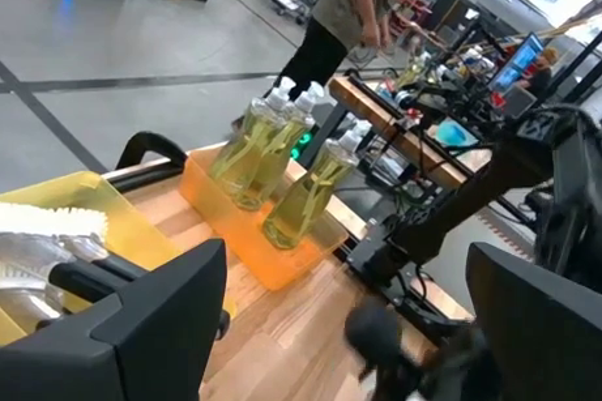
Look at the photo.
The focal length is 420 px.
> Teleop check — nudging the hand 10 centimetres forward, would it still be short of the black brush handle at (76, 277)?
yep
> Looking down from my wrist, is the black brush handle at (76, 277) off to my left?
yep
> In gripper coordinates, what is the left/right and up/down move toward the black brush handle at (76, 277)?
left by 23.4 centimetres / down by 15.4 centimetres
